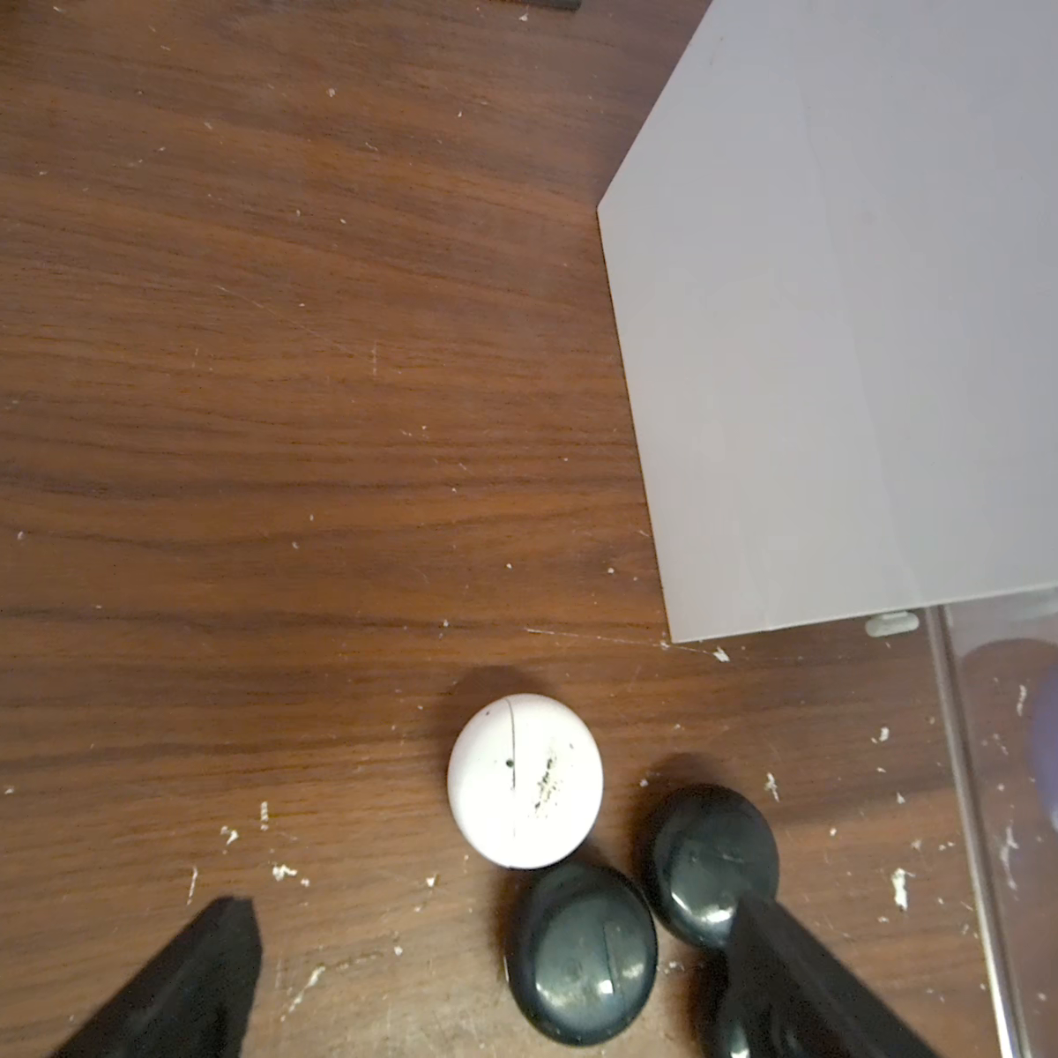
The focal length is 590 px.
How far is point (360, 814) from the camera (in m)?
0.184
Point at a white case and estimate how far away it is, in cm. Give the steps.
Position in the image: (524, 778)
Edges: (447, 782), (604, 782)
Size in pixels = 604 − 447 = 157 px
Real size ≈ 4.9 cm
Depth = focal length × real size ÷ size in pixels = 590 × 4.9 ÷ 157 = 18.4 cm
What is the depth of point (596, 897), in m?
0.180
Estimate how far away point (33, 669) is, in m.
0.167
